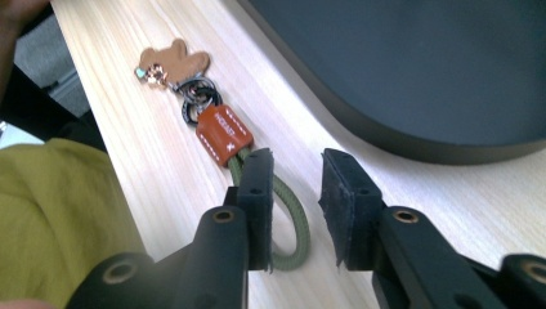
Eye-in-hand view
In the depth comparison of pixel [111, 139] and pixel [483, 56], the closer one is pixel [483, 56].
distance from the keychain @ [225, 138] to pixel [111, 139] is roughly 0.090 metres
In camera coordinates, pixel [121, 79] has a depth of 0.205 metres.
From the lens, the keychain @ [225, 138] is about 0.157 metres away.
